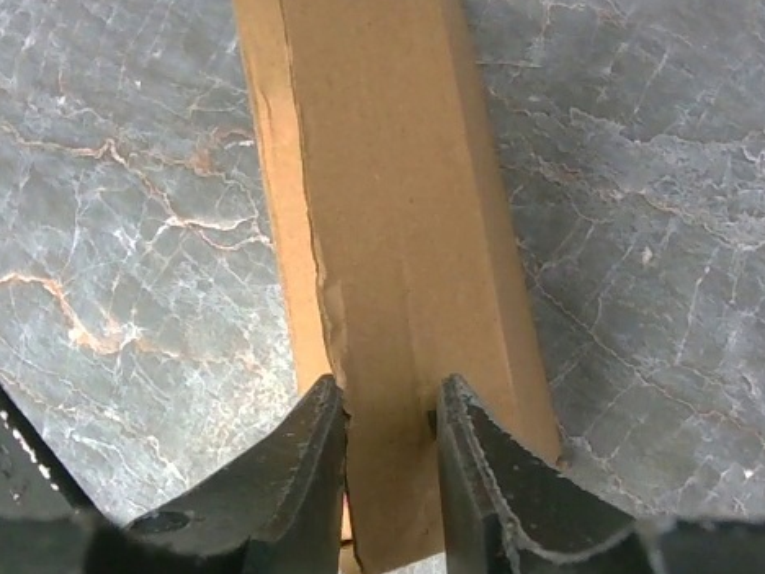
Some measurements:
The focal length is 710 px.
Q1. Say how far the tool tip is from the cardboard at pixel (x=409, y=313).
A1. Looks like 0.016 meters.

